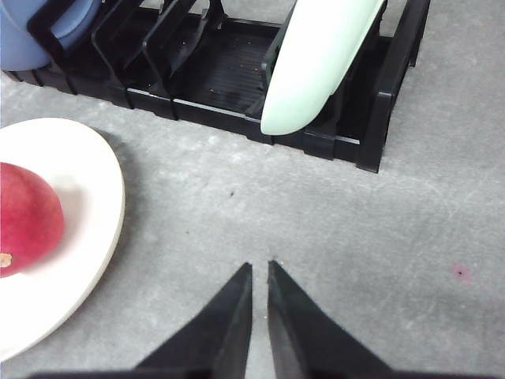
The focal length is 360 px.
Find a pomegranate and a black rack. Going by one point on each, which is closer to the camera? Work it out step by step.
Pomegranate: at (32, 221), depth ≈ 23.5 cm
Black rack: at (176, 63), depth ≈ 30.6 cm
Compare the depths: 23.5 < 30.6
Closer to the camera: pomegranate
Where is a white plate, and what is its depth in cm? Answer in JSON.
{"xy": [327, 31], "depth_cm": 14.2}
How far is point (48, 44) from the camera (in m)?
0.316
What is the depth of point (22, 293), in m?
0.261
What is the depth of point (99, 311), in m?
0.246
